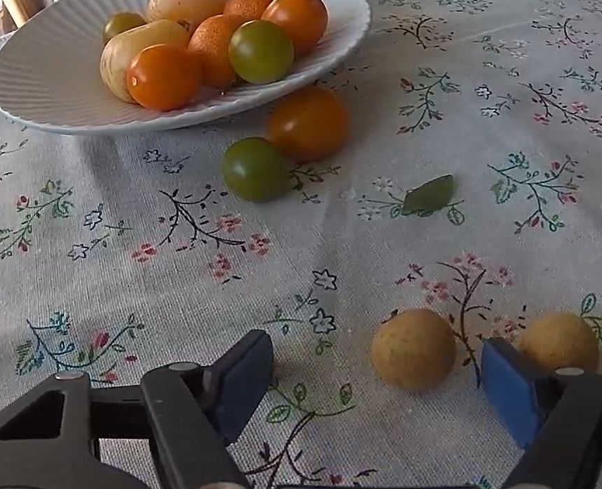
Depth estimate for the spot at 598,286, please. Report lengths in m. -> 0.170 metres.
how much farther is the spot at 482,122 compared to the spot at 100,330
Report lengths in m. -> 0.065 metres.
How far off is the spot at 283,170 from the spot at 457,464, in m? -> 0.129 metres.
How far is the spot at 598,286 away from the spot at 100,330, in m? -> 0.179 metres.
